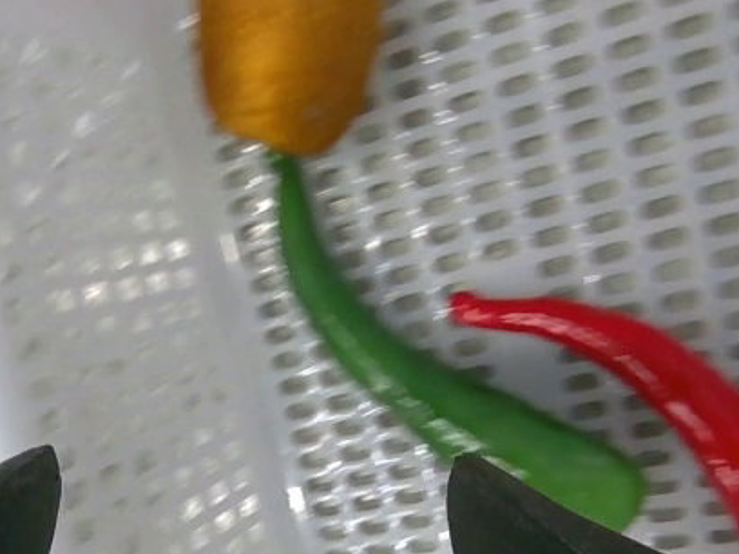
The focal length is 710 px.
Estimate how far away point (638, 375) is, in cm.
20.2
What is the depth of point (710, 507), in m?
0.221
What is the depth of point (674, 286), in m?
0.213
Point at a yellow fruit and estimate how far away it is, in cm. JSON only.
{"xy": [288, 19], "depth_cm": 19.1}
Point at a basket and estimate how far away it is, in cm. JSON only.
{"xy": [587, 124], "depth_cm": 21.3}
